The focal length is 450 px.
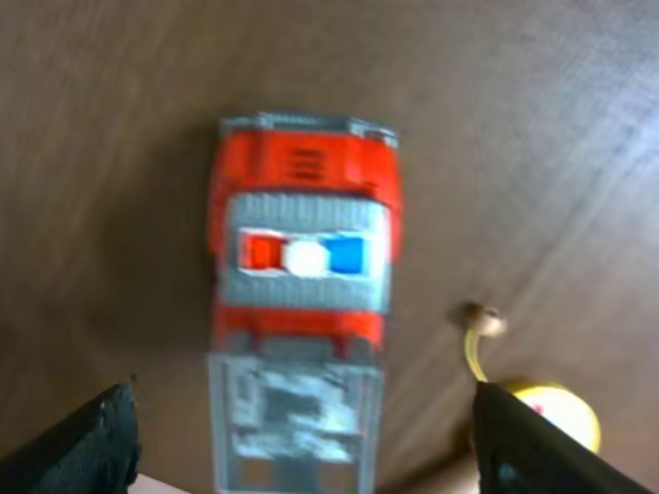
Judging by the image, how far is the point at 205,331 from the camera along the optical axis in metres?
0.182

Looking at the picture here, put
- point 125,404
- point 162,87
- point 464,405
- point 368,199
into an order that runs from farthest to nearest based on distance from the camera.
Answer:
point 464,405
point 162,87
point 368,199
point 125,404

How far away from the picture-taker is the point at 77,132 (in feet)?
0.518

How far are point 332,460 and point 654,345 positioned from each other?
16.3 cm

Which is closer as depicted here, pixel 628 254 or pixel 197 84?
pixel 197 84

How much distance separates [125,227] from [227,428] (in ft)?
0.322

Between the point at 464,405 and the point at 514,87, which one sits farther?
the point at 464,405

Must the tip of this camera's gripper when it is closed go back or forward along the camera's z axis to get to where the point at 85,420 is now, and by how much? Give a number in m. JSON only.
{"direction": "back", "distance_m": 0.023}

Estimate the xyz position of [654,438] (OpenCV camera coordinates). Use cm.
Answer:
(14.5, 8.6, 21.1)

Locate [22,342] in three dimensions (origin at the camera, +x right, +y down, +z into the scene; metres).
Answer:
(-0.130, 0.041, 0.178)

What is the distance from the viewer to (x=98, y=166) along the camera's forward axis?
0.162 m

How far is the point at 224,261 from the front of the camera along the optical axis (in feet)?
0.356

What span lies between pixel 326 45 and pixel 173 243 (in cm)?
9.3

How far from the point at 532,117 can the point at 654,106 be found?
45 millimetres

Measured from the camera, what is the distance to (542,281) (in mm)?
188

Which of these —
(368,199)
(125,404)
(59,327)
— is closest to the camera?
(125,404)

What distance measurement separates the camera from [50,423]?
7.42 inches

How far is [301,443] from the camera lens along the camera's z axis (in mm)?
105

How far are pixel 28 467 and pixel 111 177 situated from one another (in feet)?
0.415

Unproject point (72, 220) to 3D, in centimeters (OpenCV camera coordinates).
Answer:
(-10.1, -1.1, 16.6)

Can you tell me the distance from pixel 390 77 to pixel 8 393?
206 millimetres

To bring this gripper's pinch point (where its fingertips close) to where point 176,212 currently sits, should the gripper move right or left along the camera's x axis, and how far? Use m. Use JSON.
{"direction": "left", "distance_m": 0.051}

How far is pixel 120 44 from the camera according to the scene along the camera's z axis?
15.2cm

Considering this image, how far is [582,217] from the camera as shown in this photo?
18.2cm

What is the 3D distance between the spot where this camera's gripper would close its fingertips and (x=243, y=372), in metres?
0.014

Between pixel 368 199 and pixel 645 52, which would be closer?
pixel 368 199

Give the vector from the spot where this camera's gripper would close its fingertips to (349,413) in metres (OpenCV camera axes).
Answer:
(0.013, 0.005, 0.011)
